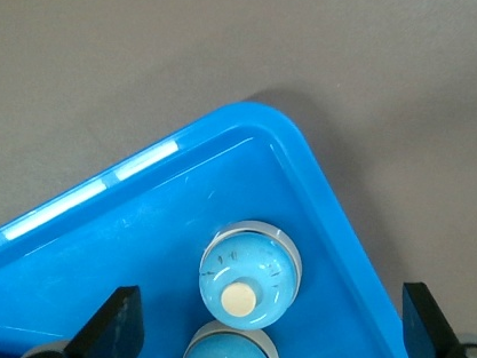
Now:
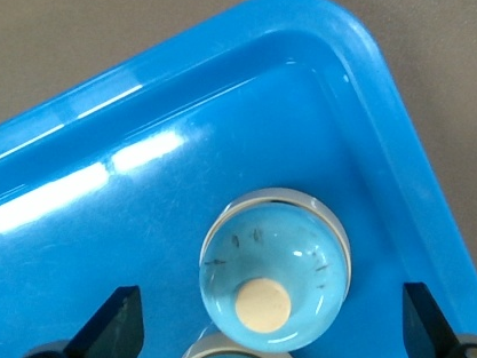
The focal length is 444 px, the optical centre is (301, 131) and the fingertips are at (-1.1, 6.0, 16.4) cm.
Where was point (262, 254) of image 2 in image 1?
[236, 267]
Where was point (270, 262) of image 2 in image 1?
[242, 272]
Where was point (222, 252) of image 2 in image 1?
[212, 266]
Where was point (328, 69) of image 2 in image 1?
[276, 144]
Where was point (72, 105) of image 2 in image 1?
[110, 178]
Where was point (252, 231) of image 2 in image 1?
[230, 253]
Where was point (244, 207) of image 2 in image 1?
[226, 236]
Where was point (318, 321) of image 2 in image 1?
[277, 308]
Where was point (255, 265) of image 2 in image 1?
[233, 275]
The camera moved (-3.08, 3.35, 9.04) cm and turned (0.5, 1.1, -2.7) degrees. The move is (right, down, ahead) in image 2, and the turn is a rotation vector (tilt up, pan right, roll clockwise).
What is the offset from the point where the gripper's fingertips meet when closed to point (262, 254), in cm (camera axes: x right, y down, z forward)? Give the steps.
In image 1: (236, 267)
Lens distortion: small
With the camera's turn undone = (236, 267) rotated by (-0.5, -1.1, 2.7) degrees = (221, 268)
Disparity in x = 221 - 262 = -41 px
Pixels from centre = 221 - 301 = -80 px
Depth = (focal length * move right - pixels from centre * move ahead) / disparity = (444 * (-3.08) - (-80) * 9.04) / (-41) = (-1367.52 - (-723.2)) / (-41) = -644.32 / (-41) = 15.7 cm
Right of the camera = (x - centre x) * depth / focal length = (262 - 301) * 15.7 / 444 = -1.4 cm
Down from the camera = (y - centre y) * depth / focal length = (254 - 131) * 15.7 / 444 = 4.3 cm
Offset = (right, down, depth) - fingertips = (-1.4, 4.3, 15.7) - (-1.1, 6.0, 16.4) = (-0.3, -1.7, -0.7) cm
Between the fingers? maybe
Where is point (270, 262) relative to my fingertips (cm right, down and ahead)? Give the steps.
In image 1: (242, 272)
Lens distortion: small
With the camera's turn undone = (242, 272) rotated by (-0.5, -1.1, 2.7) degrees = (226, 274)
Disparity in x = 226 - 270 = -44 px
Pixels from centre = 226 - 301 = -75 px
Depth = (focal length * move right - pixels from centre * move ahead) / disparity = (444 * (-3.08) - (-75) * 9.04) / (-44) = (-1367.52 - (-678)) / (-44) = -689.52 / (-44) = 15.7 cm
Right of the camera = (x - centre x) * depth / focal length = (270 - 301) * 15.7 / 444 = -1.1 cm
Down from the camera = (y - centre y) * depth / focal length = (262 - 131) * 15.7 / 444 = 4.6 cm
Offset = (right, down, depth) - fingertips = (-1.1, 4.6, 15.7) - (-1.1, 6.0, 16.4) = (0.0, -1.4, -0.7) cm
Between the fingers? maybe
